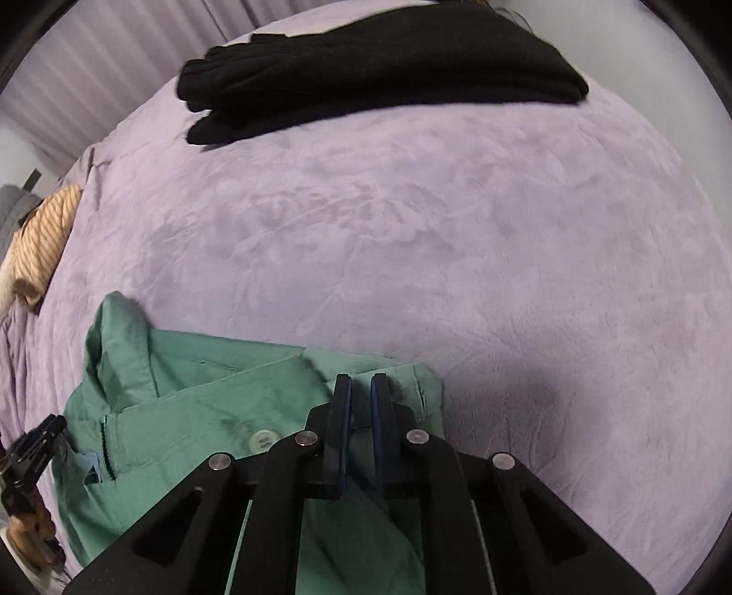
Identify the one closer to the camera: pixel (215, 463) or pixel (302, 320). pixel (215, 463)
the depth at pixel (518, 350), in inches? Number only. 5
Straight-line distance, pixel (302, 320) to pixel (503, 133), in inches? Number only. 7
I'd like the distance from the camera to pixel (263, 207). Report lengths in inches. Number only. 7
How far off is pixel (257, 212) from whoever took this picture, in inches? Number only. 7
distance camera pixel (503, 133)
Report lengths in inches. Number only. 6
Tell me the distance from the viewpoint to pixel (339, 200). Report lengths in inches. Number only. 7
